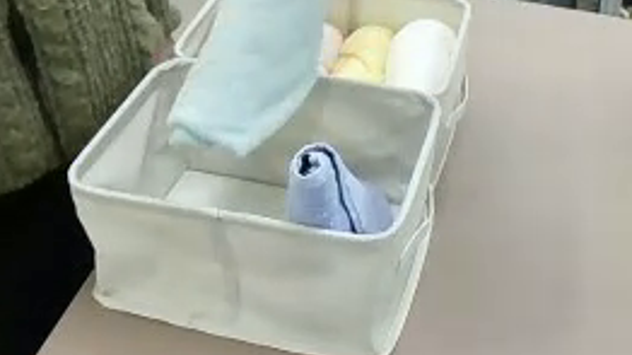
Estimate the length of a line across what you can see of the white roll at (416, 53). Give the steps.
Actual size ≈ 7.0 cm
Opposite edges: (392, 47), (453, 62)
Size in pixels = √((453 − 392)² + (62 − 47)²) = 63 px
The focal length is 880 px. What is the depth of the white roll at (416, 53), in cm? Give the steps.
Distance from the camera = focal length × actual size / size in pixels = 880 × 7.0 / 63 = 97.8 cm
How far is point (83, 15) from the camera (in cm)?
81.5
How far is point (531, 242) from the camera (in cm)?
83.4
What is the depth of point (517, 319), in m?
0.759
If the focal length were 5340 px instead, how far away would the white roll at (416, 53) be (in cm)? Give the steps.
Distance from the camera = focal length × actual size / size in pixels = 5340 × 7.0 / 63 = 593.3 cm
